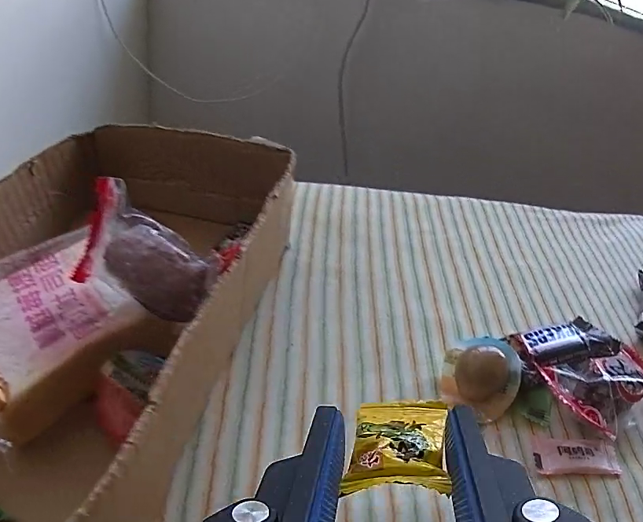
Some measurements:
can see the yellow snack packet: Yes.
range to the surface at <225, 16>: 60.5 cm.
extra depth of the surface at <398, 376> over the surface at <101, 420>: 4.9 cm.
pink packet (x, y): <575, 456>
distance the surface at <142, 378> to the striped cloth at <405, 262>: 18.2 cm.
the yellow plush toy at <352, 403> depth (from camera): Yellow plush toy not visible.
